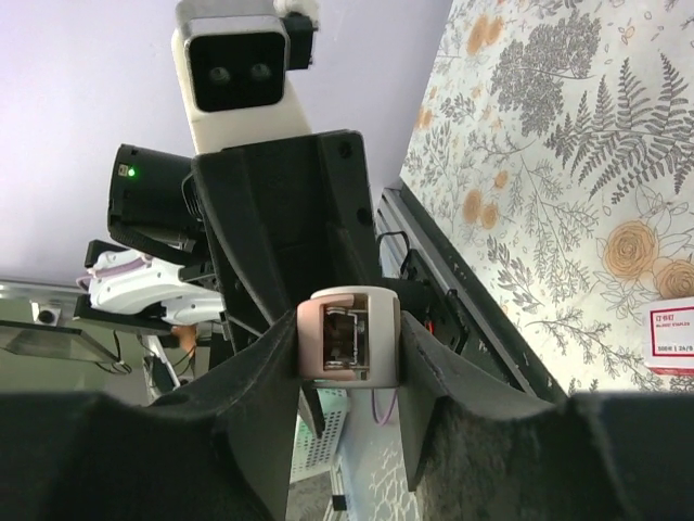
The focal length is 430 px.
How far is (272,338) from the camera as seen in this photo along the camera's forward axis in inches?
4.33

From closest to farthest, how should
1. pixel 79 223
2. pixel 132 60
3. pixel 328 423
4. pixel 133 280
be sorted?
pixel 133 280
pixel 132 60
pixel 79 223
pixel 328 423

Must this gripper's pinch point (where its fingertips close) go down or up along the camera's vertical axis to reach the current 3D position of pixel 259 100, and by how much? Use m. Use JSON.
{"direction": "up", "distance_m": 0.096}

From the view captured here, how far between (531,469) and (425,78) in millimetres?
747

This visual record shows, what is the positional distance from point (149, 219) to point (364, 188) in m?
0.151

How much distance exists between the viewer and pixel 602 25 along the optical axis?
1.075ft

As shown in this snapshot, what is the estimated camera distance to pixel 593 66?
331 mm

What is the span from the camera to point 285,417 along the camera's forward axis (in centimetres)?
10.5

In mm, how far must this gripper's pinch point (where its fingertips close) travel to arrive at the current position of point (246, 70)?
117

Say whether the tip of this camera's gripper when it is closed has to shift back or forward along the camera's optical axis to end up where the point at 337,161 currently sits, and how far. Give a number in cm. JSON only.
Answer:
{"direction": "forward", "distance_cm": 4.4}

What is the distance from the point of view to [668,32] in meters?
0.273

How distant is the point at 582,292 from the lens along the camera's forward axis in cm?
31.5

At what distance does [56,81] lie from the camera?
0.607 m

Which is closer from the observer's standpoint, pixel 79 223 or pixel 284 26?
pixel 284 26

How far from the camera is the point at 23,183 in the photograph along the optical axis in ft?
2.218

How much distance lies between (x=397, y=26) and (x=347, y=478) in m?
0.784

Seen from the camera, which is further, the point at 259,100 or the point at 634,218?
the point at 634,218

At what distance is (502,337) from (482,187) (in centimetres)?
16.8

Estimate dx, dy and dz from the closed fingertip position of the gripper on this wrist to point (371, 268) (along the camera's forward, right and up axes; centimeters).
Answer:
(3.4, 0.9, 1.7)

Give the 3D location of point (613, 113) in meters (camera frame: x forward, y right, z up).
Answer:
(0.307, 0.192, 0.111)

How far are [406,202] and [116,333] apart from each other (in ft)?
2.177

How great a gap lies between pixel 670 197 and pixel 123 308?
50.4cm

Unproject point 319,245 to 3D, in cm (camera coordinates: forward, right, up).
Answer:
(21.2, -1.6, 1.0)

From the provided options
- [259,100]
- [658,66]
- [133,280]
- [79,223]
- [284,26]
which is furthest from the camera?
[79,223]

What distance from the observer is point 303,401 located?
0.151 m

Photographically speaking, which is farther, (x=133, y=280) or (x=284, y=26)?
(x=133, y=280)

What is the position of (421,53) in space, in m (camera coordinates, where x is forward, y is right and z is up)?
(0.682, 0.114, 0.342)
